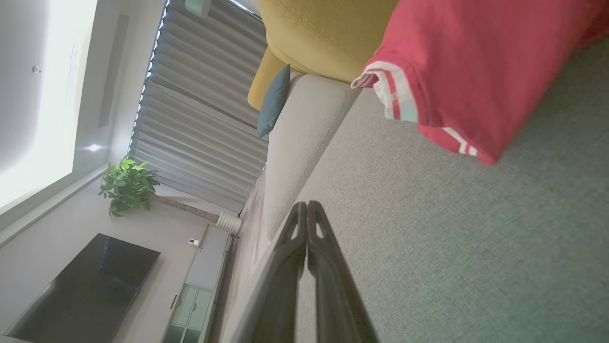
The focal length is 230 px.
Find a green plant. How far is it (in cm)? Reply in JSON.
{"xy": [127, 183], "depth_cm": 308.2}
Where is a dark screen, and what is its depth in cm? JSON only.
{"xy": [91, 281], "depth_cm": 220.7}
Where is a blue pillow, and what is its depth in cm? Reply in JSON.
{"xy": [274, 102], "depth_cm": 166.9}
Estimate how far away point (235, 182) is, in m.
4.238
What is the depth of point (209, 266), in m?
2.769
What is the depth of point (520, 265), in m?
0.121
